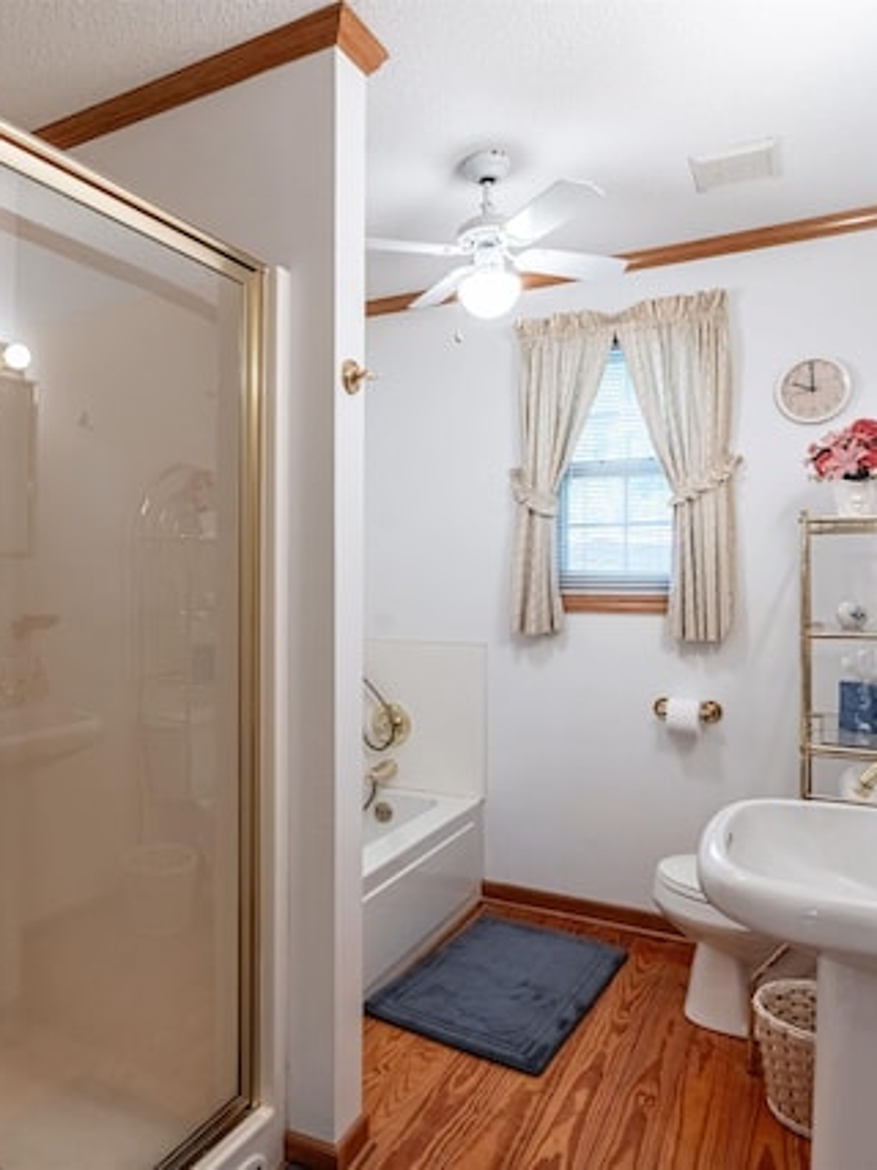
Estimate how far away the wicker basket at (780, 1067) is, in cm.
187.9
